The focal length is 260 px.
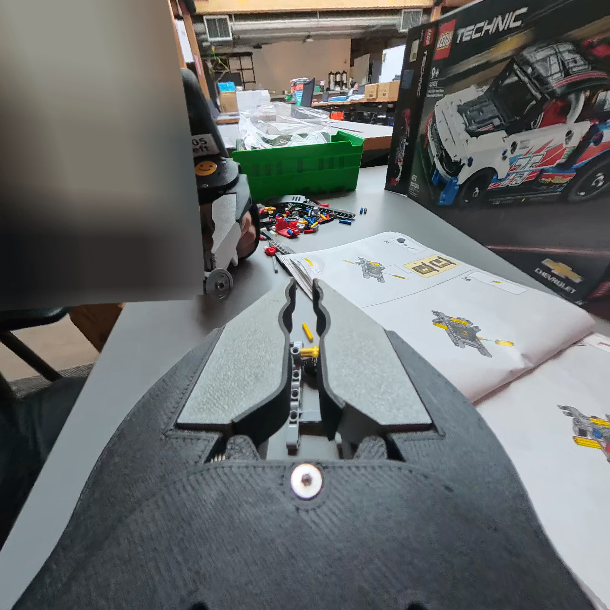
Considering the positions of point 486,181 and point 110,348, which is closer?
point 110,348

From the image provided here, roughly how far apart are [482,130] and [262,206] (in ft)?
1.249

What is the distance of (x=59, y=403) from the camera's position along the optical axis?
0.336m

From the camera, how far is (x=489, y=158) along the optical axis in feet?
1.120

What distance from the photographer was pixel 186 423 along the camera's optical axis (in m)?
0.064

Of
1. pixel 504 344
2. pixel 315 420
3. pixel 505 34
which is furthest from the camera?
pixel 505 34

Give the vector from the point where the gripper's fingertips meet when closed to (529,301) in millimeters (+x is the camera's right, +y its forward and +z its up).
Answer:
(217, 94, -11)

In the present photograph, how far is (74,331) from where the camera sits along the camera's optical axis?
1.340m

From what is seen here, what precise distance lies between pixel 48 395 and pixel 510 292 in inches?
22.93

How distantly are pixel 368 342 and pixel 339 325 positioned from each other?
0.50 inches

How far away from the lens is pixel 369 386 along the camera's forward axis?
7.4 cm

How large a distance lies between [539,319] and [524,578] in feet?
0.851

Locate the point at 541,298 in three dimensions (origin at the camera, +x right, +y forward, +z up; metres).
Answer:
(0.228, 0.246, 0.006)

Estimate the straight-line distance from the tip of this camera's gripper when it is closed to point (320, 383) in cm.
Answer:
8.3

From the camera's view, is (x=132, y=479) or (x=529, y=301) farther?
(x=529, y=301)

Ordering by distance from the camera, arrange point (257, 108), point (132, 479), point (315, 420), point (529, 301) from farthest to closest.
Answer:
point (257, 108) → point (529, 301) → point (315, 420) → point (132, 479)

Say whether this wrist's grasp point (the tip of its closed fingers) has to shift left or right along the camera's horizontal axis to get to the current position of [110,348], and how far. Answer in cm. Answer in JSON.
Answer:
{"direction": "left", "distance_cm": 19.2}

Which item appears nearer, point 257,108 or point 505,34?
point 505,34

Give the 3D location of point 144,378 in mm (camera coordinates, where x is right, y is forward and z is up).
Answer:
(-140, 223, -64)

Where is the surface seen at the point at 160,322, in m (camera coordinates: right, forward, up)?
(-0.158, 0.279, -0.019)

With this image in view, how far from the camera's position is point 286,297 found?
0.114 m

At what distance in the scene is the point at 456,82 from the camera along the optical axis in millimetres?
375

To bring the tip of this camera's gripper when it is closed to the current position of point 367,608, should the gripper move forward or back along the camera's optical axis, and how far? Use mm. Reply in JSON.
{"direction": "back", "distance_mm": 116}

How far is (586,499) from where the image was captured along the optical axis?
137 mm

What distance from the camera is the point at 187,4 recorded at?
4982 millimetres

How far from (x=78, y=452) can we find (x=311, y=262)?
0.278 m

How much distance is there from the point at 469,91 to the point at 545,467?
1.490 feet
